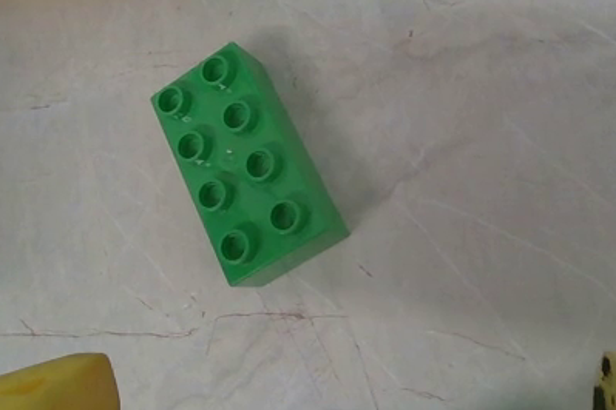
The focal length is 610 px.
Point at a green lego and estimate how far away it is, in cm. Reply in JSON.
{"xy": [267, 211], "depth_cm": 15.8}
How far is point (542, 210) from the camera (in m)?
0.159
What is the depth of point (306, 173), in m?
0.166
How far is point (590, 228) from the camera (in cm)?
15.4
